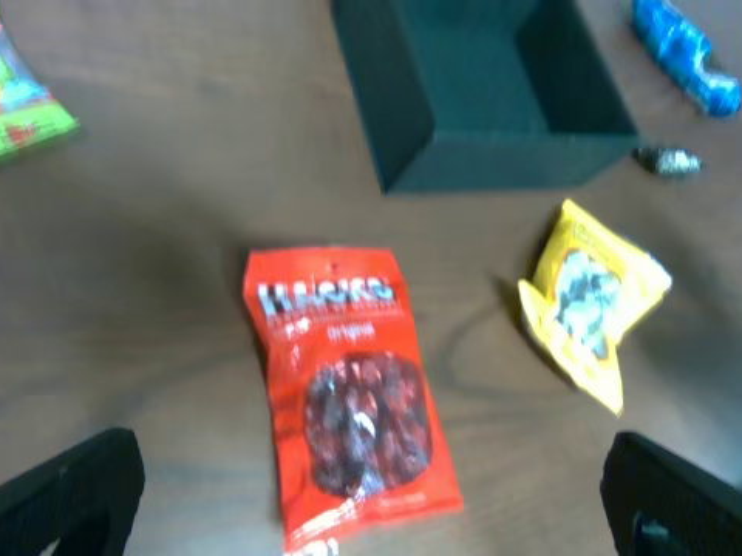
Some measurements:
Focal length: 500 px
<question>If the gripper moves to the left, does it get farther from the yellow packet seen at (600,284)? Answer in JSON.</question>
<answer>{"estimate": true}</answer>
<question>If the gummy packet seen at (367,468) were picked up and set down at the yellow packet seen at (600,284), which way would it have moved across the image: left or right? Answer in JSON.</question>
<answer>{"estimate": "right"}</answer>
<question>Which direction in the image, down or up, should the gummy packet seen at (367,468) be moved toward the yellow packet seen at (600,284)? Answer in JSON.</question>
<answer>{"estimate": "up"}</answer>
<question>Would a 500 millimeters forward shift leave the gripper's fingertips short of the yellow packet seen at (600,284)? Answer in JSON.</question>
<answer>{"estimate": false}</answer>
